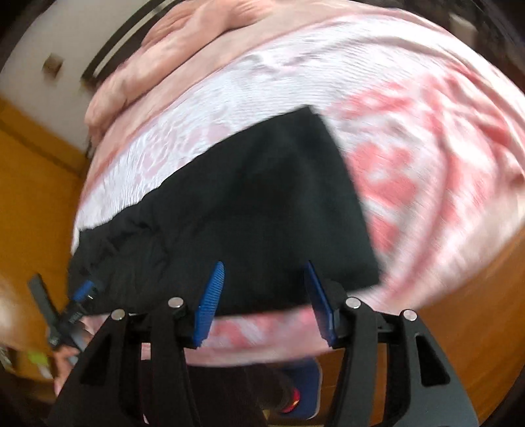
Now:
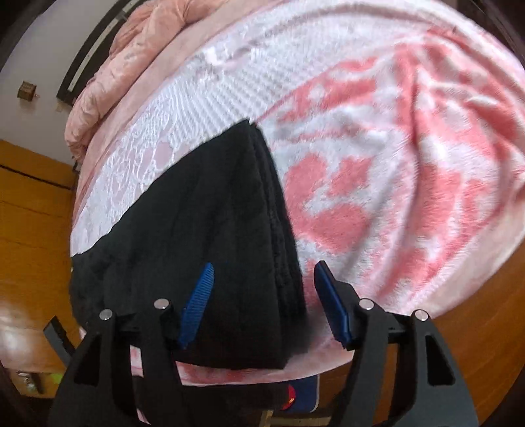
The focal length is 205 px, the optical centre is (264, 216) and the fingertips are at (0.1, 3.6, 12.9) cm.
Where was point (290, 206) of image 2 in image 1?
[356, 176]
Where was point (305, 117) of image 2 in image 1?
[361, 116]
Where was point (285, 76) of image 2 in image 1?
[341, 84]
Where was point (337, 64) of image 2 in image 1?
[383, 83]
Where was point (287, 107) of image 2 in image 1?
[346, 108]
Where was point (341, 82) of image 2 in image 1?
[387, 96]
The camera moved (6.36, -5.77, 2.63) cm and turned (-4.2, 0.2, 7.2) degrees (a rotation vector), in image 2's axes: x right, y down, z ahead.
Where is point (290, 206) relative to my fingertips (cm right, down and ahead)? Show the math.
In image 1: (356, 176)
Lens distortion: too large to triangulate
Estimated depth ≈ 15.2 cm
Right of the camera = (x - centre x) · depth / focal length = (290 - 264) · 15.2 / 205 = 1.9 cm
Down from the camera = (y - centre y) · depth / focal length = (206 - 216) · 15.2 / 205 = -0.7 cm
Offset = (right, down, depth) - fingertips = (1.9, -0.7, 15.2) - (0.1, 3.6, 12.9) = (1.8, -4.3, 2.3) cm
Would the fingertips close on that exact spot? no
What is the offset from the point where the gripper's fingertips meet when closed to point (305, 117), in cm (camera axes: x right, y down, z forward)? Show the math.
In image 1: (361, 116)
Lens distortion: too large to triangulate
Estimated depth ≈ 16.8 cm
Right of the camera ≈ 3.8 cm
Down from the camera ≈ -9.1 cm
Offset = (right, down, depth) - fingertips = (3.8, -9.1, 16.8) - (0.1, 3.6, 12.9) = (3.7, -12.7, 3.9) cm
Would the fingertips close on that exact spot? no
